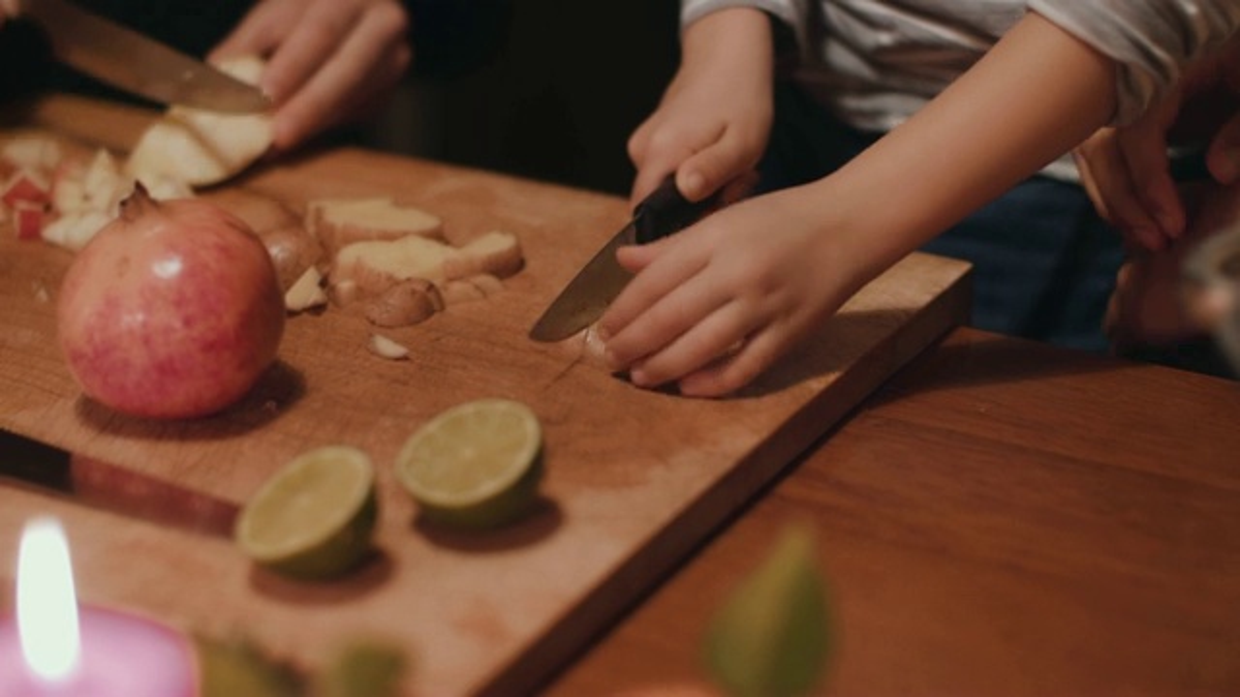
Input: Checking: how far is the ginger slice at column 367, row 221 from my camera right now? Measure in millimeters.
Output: 1045
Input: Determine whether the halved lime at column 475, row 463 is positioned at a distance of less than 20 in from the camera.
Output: no
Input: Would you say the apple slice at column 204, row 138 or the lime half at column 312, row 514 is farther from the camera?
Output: apple slice
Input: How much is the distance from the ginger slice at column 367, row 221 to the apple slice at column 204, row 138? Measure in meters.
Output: 0.15
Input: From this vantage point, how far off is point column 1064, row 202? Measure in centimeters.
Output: 109
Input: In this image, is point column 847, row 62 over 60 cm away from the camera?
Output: yes
